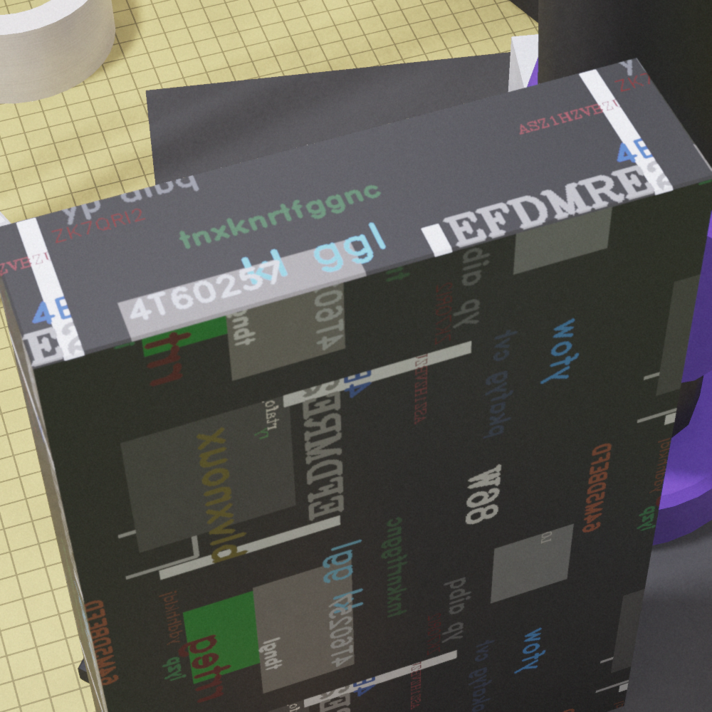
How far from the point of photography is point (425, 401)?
0.619 meters

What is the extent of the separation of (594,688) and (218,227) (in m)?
0.316

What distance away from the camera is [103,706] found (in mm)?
709

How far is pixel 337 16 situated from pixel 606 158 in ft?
1.762

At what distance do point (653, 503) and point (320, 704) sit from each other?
0.143 m

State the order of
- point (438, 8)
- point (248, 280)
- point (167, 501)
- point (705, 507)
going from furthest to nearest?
1. point (438, 8)
2. point (705, 507)
3. point (167, 501)
4. point (248, 280)

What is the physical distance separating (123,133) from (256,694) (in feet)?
1.379

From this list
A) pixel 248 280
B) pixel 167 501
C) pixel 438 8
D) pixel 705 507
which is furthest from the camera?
pixel 438 8

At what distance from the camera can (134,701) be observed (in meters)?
0.689

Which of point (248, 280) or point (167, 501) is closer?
point (248, 280)

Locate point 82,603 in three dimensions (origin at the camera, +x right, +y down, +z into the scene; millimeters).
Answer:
(-89, 80, 646)

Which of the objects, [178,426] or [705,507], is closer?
[178,426]

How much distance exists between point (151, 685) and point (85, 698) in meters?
0.157

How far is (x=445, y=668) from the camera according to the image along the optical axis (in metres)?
0.749

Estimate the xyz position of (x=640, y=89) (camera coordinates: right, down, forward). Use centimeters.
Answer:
(8.7, -8.2, 61.1)

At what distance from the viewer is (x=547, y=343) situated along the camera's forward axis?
2.030 feet

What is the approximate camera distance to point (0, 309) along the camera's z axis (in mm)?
972

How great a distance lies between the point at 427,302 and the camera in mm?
583

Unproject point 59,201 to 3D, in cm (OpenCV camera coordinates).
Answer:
(-15.2, -7.9, 101.8)

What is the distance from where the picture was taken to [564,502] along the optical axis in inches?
27.20

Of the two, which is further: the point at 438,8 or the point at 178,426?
the point at 438,8

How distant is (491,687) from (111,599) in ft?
0.638

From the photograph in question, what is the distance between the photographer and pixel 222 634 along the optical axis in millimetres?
677
